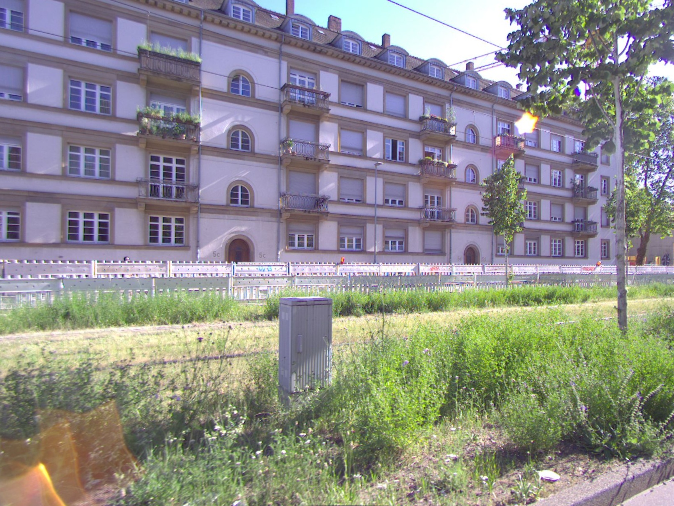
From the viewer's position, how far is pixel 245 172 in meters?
24.9

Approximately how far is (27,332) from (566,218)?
138 feet

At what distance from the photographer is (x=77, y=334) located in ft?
27.2

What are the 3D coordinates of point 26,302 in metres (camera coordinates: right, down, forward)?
(-7.97, 1.22, 10.97)

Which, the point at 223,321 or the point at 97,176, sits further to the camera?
the point at 97,176

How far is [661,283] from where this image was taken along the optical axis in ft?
72.3

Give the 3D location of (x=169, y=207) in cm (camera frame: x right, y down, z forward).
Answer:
(-911, -239, 2293)

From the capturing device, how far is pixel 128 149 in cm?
2208

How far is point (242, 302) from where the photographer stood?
13325 millimetres

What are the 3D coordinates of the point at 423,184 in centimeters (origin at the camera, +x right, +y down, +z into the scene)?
(664, -503, 3135)

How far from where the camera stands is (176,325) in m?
9.67

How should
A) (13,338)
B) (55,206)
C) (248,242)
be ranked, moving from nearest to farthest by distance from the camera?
(13,338)
(55,206)
(248,242)

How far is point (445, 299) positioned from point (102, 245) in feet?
57.0

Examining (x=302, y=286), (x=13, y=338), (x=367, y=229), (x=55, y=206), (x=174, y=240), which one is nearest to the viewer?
(x=13, y=338)

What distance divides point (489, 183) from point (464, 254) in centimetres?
1606

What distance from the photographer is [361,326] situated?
9052 mm

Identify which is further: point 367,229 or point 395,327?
point 367,229

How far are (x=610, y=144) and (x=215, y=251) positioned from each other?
21.5 m

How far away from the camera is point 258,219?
25.2 m

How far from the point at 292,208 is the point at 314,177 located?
9.64ft

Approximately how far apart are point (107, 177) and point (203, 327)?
15.9 m

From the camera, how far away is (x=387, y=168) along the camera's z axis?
1166 inches

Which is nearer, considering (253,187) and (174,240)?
(174,240)
